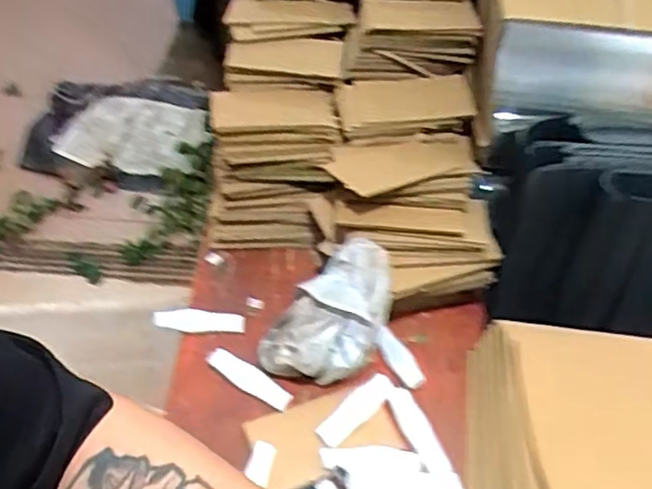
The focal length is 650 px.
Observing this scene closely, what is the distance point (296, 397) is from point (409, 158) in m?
0.306

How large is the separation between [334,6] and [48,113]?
1886mm

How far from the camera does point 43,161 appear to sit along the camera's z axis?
224.1cm

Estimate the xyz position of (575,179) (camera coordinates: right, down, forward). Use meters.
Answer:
(0.239, -0.062, 0.618)

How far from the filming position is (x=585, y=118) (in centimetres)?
67.1

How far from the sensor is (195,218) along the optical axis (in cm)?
200.4

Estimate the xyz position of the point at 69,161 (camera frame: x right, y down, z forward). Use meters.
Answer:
(-0.869, -0.280, 2.193)

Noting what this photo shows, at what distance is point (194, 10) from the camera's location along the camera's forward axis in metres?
2.735

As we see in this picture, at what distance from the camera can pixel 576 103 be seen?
67.9 cm

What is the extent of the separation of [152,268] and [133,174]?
16.92 inches

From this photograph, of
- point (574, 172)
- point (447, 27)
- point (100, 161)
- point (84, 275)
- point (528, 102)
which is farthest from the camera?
point (100, 161)

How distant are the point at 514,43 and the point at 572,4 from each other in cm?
29.4

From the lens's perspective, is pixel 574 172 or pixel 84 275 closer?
pixel 574 172

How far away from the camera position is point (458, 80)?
817 millimetres

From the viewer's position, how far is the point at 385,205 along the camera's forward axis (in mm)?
727

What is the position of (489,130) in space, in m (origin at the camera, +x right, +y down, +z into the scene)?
(0.185, -0.129, 0.729)

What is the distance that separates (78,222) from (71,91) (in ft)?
2.486

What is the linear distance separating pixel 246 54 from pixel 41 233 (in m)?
1.405

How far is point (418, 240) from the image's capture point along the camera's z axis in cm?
69.8

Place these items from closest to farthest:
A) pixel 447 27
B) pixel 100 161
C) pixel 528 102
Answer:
pixel 528 102, pixel 447 27, pixel 100 161

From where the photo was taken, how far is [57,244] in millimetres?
1955

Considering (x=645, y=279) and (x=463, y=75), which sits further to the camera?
(x=463, y=75)

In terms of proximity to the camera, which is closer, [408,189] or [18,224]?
[408,189]
